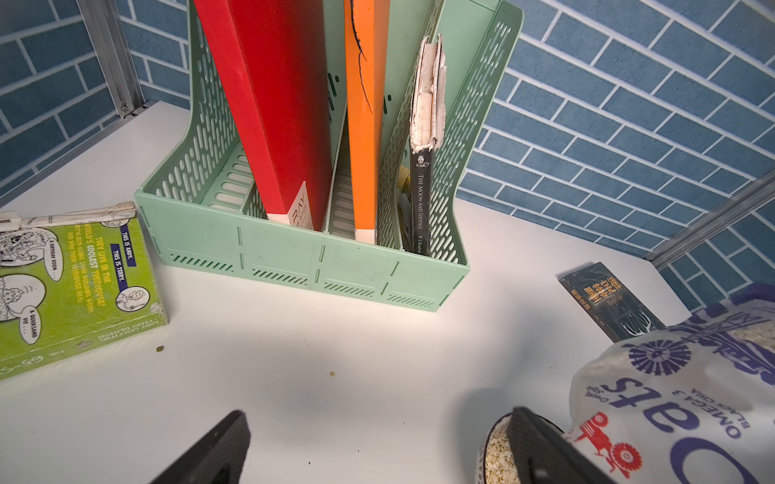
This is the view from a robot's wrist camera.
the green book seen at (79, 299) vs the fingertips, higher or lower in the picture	higher
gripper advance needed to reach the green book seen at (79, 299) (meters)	0.12
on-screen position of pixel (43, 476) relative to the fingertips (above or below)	below
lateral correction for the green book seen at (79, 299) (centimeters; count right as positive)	-25
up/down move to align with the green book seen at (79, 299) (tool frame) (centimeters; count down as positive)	4
